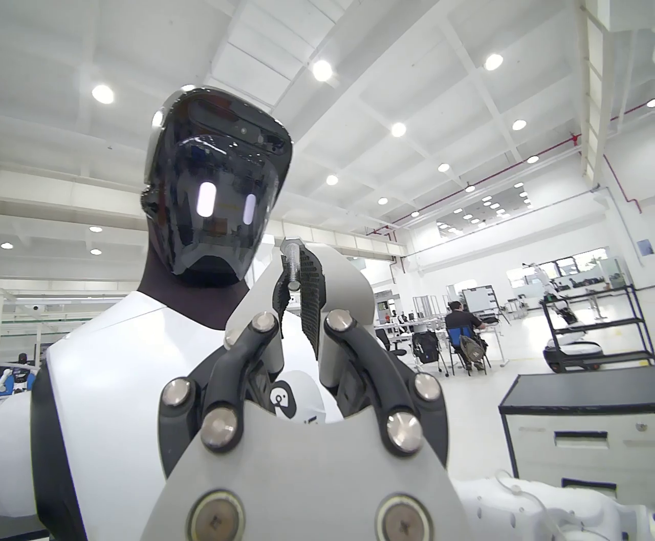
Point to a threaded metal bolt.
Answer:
(292,267)

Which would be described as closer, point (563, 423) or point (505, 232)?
point (563, 423)

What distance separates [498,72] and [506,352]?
14.864 feet

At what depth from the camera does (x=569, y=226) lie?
476.8 cm

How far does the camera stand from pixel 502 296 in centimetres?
542.0

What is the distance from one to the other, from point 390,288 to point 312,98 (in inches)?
188.93

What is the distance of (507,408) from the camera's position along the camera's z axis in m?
0.65

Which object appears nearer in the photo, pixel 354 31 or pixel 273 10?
pixel 273 10

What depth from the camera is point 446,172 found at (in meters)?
5.20

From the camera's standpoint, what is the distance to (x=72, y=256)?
4.47 meters

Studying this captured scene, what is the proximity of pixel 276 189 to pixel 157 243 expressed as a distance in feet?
0.51

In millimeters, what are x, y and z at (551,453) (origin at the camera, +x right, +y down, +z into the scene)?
(621, 488, 555)

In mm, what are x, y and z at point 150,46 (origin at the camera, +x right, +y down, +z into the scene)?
(-1829, -2455, 2603)

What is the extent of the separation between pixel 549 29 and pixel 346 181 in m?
3.67

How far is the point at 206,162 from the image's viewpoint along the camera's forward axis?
0.26m

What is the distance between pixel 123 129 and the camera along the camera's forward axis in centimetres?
342.7

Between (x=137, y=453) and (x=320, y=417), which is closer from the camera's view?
(x=137, y=453)

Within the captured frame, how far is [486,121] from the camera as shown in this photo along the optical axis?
4039 millimetres
